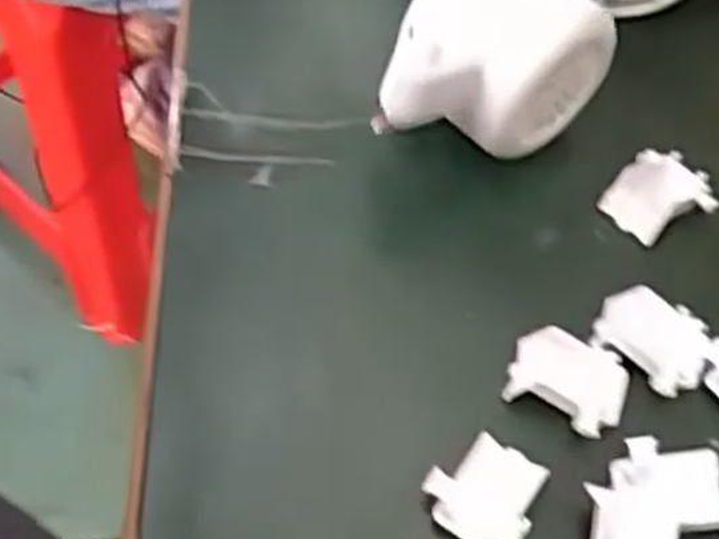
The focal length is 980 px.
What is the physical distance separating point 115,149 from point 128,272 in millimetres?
145

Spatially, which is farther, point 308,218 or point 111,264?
point 111,264

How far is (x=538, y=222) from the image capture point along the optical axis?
13.57 inches

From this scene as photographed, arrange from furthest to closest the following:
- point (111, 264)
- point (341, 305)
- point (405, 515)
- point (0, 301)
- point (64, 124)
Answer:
point (0, 301) > point (111, 264) > point (64, 124) > point (341, 305) > point (405, 515)

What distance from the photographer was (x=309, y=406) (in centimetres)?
30.2

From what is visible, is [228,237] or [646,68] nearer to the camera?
[228,237]

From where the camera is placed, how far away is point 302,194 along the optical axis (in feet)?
1.134

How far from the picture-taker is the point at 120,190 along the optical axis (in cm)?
100.4

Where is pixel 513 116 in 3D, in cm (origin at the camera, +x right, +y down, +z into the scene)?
(5.1, -5.0, 33.3)

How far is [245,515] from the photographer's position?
0.919ft

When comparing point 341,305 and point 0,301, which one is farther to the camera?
point 0,301

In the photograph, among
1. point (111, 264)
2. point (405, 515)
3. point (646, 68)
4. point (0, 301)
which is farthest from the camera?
point (0, 301)

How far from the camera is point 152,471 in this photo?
0.923 ft

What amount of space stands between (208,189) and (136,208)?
27.40 inches

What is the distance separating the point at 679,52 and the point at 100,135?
0.679 m

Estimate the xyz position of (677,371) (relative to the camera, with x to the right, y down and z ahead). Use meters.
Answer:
(0.097, 0.032, 0.305)

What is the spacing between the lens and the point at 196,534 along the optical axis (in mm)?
275

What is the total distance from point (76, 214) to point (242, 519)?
0.811 m

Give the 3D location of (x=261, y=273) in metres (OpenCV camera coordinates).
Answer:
(-0.033, 0.002, 0.327)

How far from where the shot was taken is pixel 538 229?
1.127 ft

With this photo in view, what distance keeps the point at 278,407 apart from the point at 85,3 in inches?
22.76

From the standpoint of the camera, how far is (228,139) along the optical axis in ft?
1.163

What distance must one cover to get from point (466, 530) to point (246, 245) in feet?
0.402
